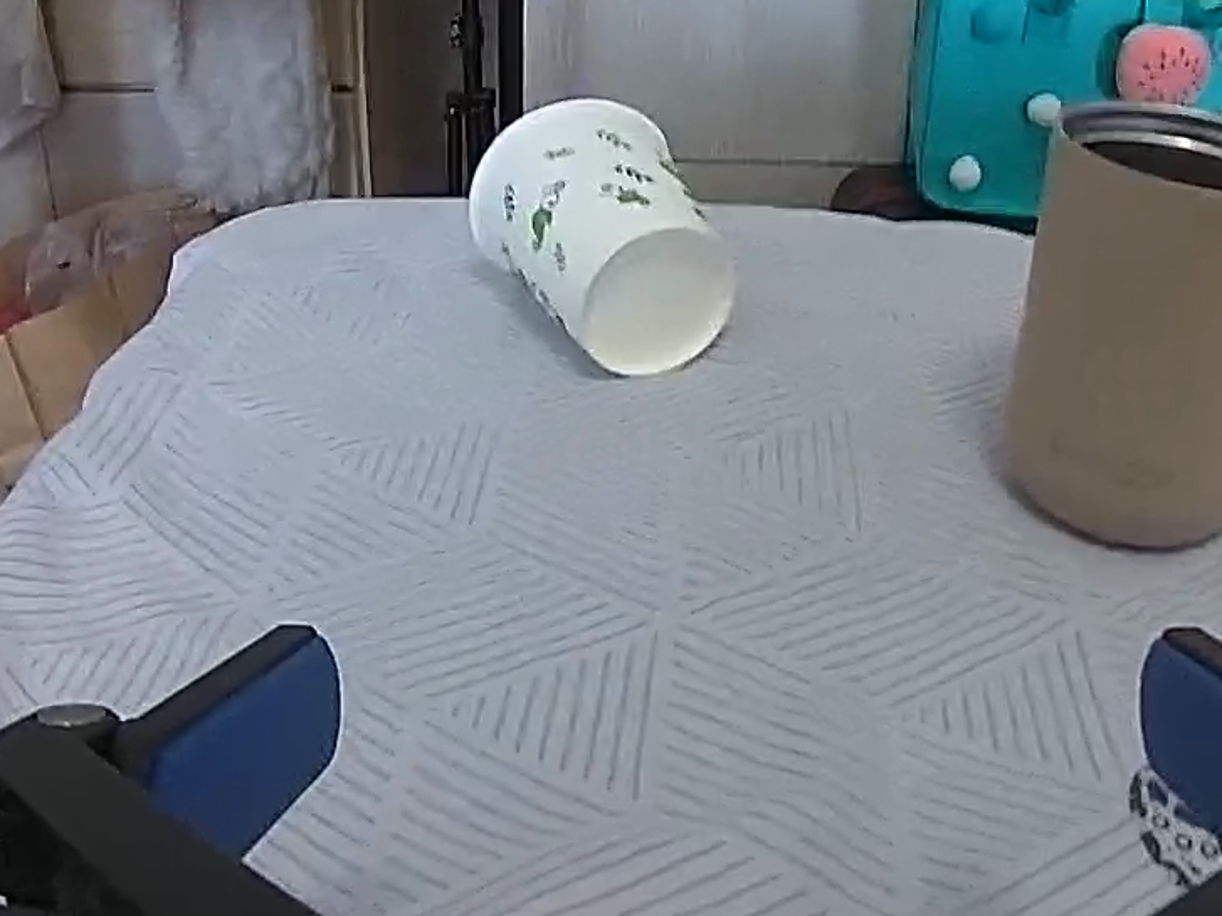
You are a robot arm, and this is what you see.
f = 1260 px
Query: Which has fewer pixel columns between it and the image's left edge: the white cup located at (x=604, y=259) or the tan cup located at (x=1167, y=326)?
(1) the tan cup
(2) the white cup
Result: 2
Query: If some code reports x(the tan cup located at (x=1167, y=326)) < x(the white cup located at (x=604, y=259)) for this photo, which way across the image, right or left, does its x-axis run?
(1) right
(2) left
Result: 2
